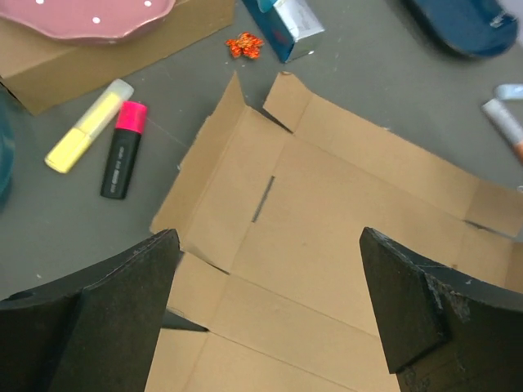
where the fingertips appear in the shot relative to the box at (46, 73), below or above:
Below
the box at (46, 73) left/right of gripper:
Left
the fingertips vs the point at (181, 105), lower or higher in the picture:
Lower
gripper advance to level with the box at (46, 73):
19.5 centimeters
